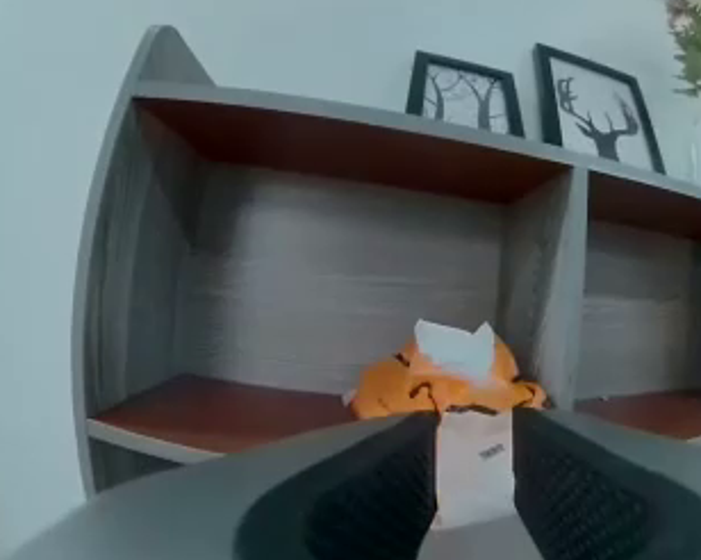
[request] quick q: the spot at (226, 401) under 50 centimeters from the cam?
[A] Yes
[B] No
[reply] A
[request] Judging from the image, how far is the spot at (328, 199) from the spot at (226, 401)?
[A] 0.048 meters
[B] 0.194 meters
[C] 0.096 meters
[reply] B
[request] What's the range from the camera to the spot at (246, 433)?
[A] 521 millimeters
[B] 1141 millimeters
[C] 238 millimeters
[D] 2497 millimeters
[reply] C
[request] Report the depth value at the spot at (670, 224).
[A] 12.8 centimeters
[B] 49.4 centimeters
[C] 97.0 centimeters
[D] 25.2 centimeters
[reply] D
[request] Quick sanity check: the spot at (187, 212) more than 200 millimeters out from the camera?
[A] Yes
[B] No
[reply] A
